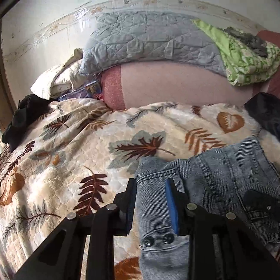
### The spot at pixel column 206, row 252 or the faded blue-grey denim pants near column 204, row 178, farther from camera?
(1) the faded blue-grey denim pants near column 204, row 178 (2) the spot at pixel column 206, row 252
1

### What distance separates the spot at pixel column 196, row 197 from the camera?
(1) 7.1 cm (2) 1.7 cm (3) 3.5 cm (4) 14.6 cm
4

### what is distance of the spot at pixel column 52, row 181 to the camera
(1) 23.1 cm (2) 11.5 cm
1

### Give the depth of the spot at pixel column 172, row 83 relative to the camera.
(1) 170.7 cm (2) 24.9 cm (3) 47.3 cm (4) 89.8 cm
3

### Which object has the greater depth, the spot at pixel column 40, row 145 or the spot at pixel column 215, row 210?
(1) the spot at pixel column 40, row 145 (2) the spot at pixel column 215, row 210
1

### how far away is the spot at pixel column 219, row 52 from the camera in this shot
(1) 37.2 cm (2) 105.0 cm (3) 62.5 cm (4) 22.2 cm
1

